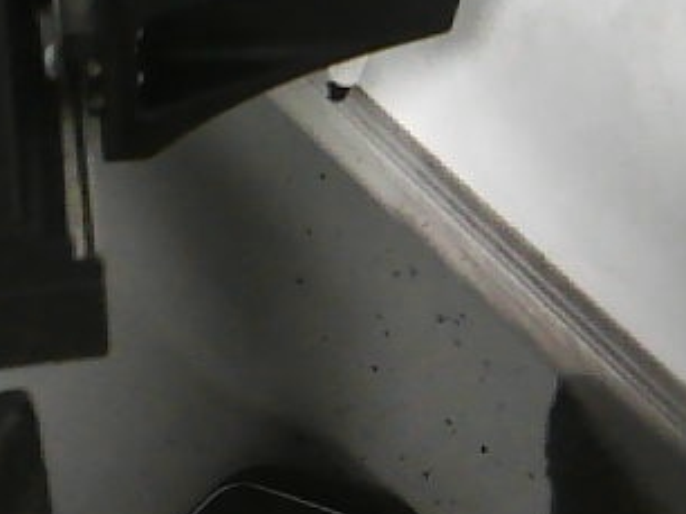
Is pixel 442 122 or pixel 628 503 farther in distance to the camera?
pixel 442 122

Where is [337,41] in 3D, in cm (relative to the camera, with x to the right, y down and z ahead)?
(-0.1, -4.2, 21.3)

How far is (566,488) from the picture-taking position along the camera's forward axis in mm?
105

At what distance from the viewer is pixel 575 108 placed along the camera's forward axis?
0.225m

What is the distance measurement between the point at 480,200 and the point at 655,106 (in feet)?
0.163

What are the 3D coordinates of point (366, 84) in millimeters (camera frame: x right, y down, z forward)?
(6, -42, 262)

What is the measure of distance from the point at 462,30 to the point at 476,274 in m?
0.056

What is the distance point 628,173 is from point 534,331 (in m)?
0.043

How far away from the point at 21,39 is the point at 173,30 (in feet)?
0.144

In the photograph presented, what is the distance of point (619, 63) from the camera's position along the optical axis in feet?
0.705

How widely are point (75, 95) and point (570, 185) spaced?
0.110m

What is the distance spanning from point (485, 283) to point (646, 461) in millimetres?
158

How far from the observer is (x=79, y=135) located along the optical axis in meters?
0.171

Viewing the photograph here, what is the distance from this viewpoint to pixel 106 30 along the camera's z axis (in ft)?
0.577

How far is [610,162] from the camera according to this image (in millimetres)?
224

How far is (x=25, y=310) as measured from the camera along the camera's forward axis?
165 millimetres

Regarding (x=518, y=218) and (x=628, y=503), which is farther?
(x=518, y=218)

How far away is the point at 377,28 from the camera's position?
0.214 metres

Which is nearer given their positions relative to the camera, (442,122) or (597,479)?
(597,479)

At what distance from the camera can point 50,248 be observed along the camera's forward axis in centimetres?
16.3

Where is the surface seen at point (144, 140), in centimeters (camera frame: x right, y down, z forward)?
(-3.8, -2.2, 20.5)
